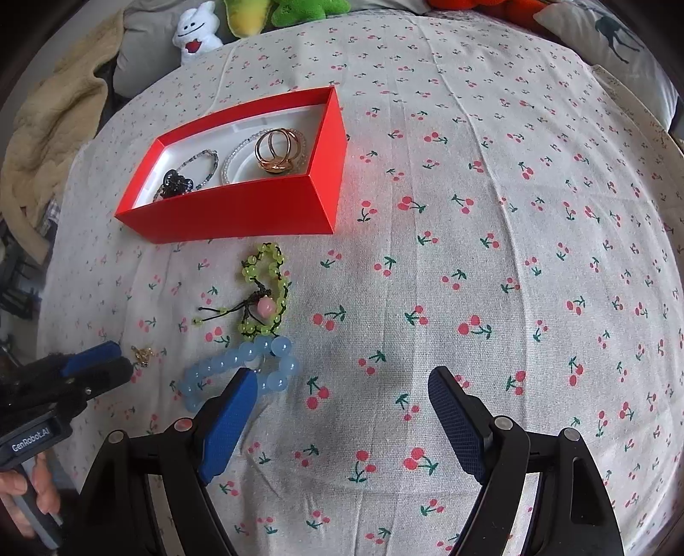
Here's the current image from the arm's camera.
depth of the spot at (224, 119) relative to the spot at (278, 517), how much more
2.2 in
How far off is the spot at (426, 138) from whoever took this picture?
6.8 in
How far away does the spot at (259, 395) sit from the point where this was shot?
5.5 in
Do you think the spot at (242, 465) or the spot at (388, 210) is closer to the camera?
The spot at (242, 465)
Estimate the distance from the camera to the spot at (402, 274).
5.7 in
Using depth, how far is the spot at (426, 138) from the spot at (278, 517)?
10.9 in
